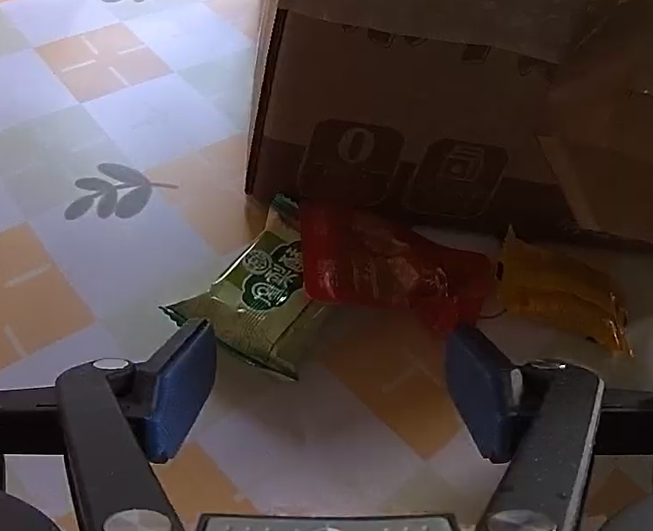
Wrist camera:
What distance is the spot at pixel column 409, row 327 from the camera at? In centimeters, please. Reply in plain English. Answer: The spot at pixel column 409, row 327 sits 25.2 cm from the camera.
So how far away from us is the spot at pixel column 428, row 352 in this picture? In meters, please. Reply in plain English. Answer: From the lens, the spot at pixel column 428, row 352 is about 0.248 m away.
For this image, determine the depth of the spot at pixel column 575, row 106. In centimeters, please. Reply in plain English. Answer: From where the picture was taken, the spot at pixel column 575, row 106 is about 21.5 cm away.
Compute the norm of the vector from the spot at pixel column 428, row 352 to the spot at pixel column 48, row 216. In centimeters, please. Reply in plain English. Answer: Straight-line distance, the spot at pixel column 428, row 352 to the spot at pixel column 48, row 216: 15.9 cm.
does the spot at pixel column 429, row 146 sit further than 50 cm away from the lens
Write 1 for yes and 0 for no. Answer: 0
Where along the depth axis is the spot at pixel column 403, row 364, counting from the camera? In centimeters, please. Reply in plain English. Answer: From where the picture was taken, the spot at pixel column 403, row 364 is about 24.2 cm away.
